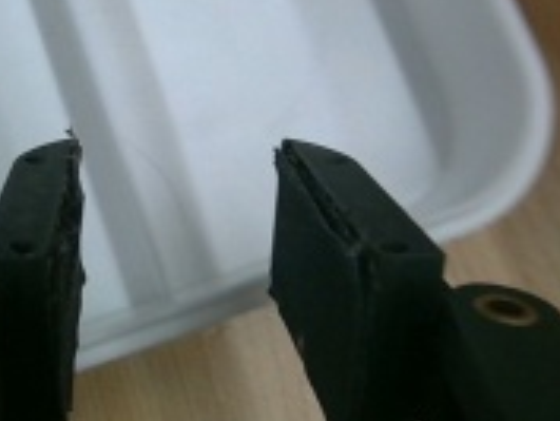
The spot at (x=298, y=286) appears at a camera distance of 9.2 cm.
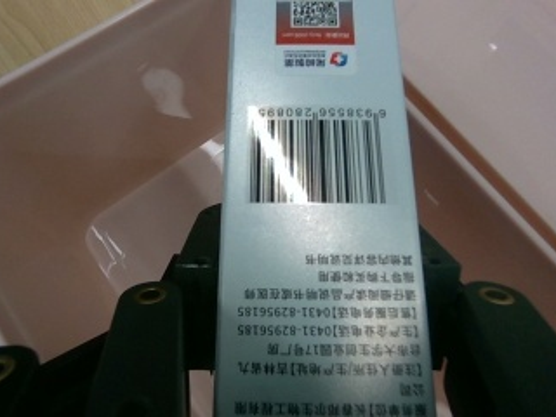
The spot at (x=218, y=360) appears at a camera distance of 6.7 cm.
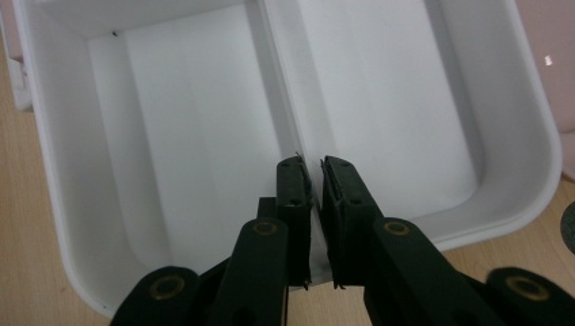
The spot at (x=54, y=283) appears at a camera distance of 20.6 cm.
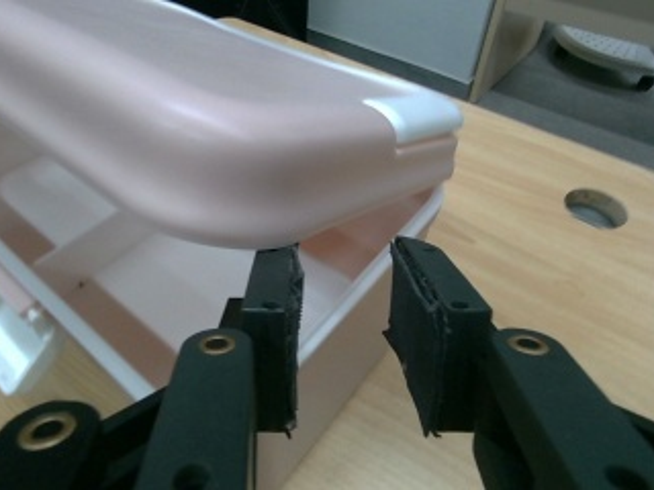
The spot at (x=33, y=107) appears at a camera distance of 11.6 cm.
